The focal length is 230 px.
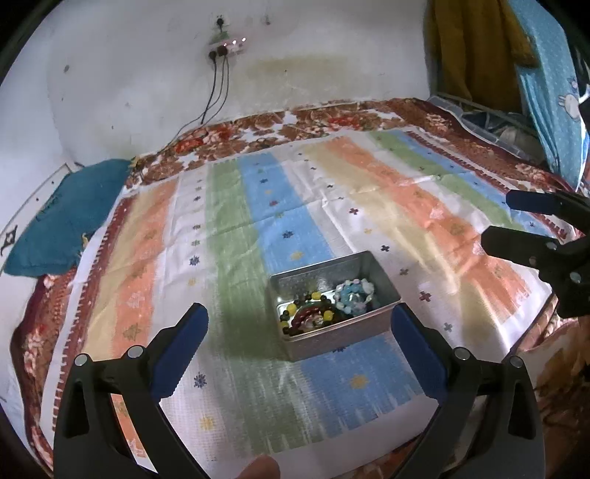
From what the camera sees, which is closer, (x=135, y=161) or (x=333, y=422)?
(x=333, y=422)

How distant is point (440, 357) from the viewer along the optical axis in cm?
6.2

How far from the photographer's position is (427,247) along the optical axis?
1.197 ft

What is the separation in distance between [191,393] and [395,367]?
252mm

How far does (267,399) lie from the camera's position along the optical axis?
0.695ft

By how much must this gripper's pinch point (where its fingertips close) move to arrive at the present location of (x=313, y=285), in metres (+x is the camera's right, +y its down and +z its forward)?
(0.021, 0.023, 0.179)

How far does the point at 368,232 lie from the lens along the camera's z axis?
40.8 centimetres

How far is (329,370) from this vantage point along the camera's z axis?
0.782 feet

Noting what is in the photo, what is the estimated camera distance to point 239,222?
47.7 cm

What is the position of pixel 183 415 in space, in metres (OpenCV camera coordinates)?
(-0.142, 0.211, 0.191)

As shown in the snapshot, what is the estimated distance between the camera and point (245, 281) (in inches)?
14.05

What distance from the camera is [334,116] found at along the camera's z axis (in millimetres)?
898

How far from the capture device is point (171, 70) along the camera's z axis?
657 millimetres

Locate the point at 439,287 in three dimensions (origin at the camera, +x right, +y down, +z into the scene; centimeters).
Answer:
(21.6, 6.8, 29.8)

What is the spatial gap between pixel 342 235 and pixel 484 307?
0.930 ft

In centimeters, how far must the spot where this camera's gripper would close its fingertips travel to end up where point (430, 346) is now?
7.9

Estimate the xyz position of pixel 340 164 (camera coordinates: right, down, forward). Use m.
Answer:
(0.121, -0.228, 0.624)

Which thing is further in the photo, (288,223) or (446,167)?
(446,167)

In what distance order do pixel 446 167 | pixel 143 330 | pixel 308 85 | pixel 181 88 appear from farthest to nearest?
pixel 308 85
pixel 181 88
pixel 446 167
pixel 143 330

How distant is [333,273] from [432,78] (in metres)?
1.465

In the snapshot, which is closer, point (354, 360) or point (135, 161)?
point (354, 360)

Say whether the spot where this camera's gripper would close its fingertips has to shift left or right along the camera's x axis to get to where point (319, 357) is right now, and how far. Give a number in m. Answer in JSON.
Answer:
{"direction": "right", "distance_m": 0.025}

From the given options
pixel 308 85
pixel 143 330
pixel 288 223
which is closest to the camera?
pixel 143 330

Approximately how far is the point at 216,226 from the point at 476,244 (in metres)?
0.551

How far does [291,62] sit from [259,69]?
15.6 centimetres

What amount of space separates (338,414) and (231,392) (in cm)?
12.6

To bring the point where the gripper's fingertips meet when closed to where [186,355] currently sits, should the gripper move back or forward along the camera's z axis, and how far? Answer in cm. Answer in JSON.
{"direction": "back", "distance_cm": 4.9}
